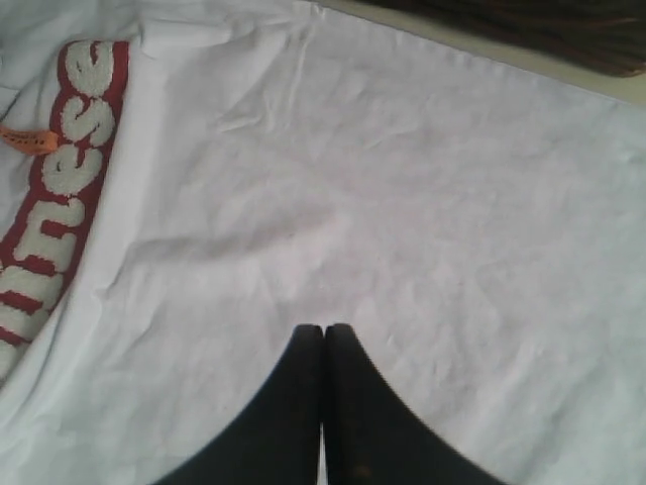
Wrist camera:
Q1. Please report the distance between the lens and the surface at column 516, row 208.
A1. I'd estimate 27.2 cm.

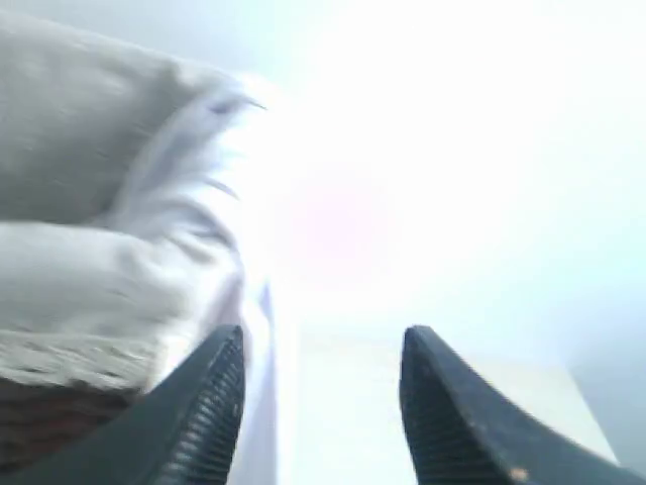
Q2. Please report the distance between the lens and the surface at column 292, row 438.
A2. I'd estimate 51.0 cm.

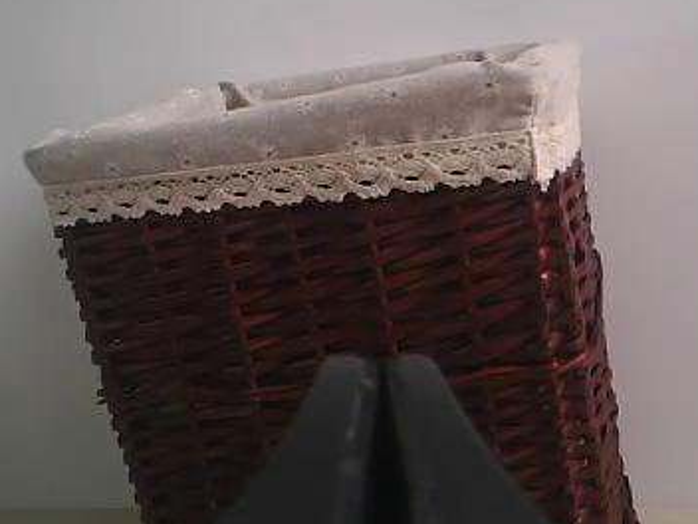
Q3. Please report the distance between the lens and the surface at column 328, row 519.
A3. I'd estimate 8.3 cm.

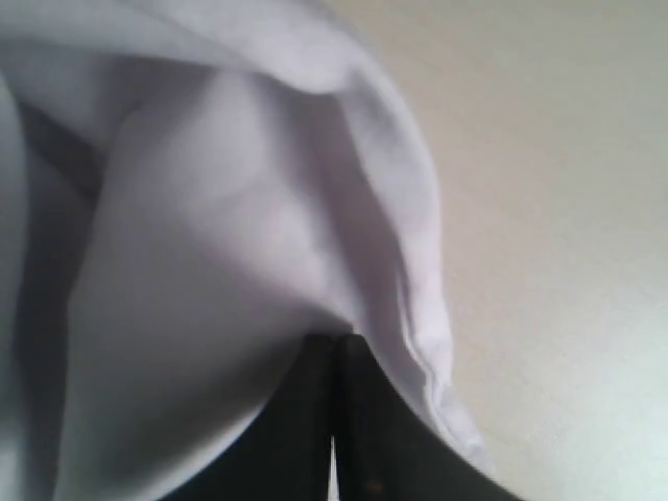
Q4. Please report the distance between the lens and the surface at column 268, row 377.
A4. I'd estimate 11.3 cm.

